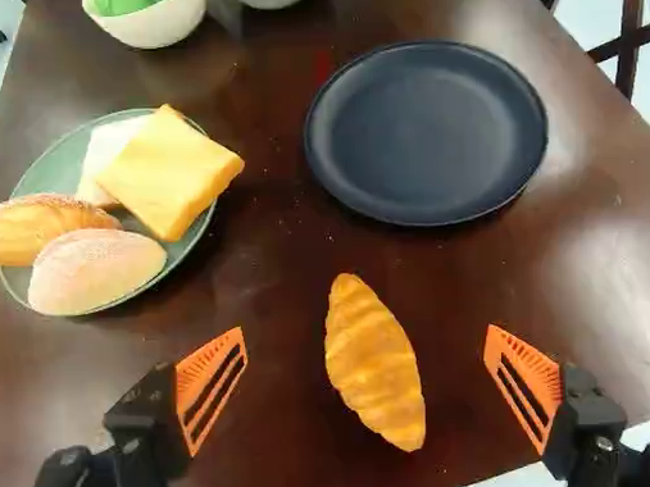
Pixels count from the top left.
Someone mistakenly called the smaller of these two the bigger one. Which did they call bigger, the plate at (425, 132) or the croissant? the croissant
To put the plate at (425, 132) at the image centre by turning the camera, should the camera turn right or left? right
